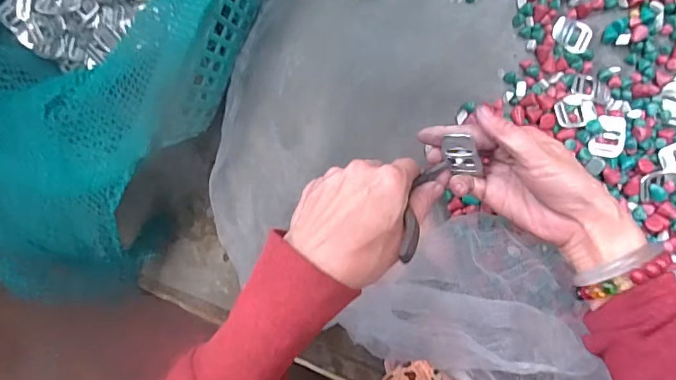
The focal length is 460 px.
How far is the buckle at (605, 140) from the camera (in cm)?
43.4
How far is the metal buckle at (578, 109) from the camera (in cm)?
44.7
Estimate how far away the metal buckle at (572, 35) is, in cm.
46.1
